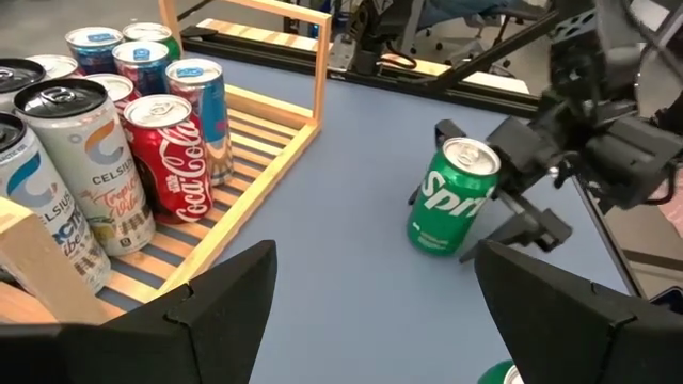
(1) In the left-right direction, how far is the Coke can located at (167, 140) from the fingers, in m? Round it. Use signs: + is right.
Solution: -0.16
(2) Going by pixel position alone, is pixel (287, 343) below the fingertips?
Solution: yes
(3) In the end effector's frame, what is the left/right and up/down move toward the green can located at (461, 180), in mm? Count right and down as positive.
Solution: (+99, +43)
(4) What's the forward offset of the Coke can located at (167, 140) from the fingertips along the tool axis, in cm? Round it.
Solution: 20
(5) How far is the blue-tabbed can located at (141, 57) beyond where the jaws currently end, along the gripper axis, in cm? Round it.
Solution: 27
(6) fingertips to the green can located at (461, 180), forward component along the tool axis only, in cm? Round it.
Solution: 21
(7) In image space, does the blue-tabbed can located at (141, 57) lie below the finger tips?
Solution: no
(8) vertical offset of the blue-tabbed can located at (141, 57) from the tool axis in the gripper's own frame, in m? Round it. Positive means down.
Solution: -0.07
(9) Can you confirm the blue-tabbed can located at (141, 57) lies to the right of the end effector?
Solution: no
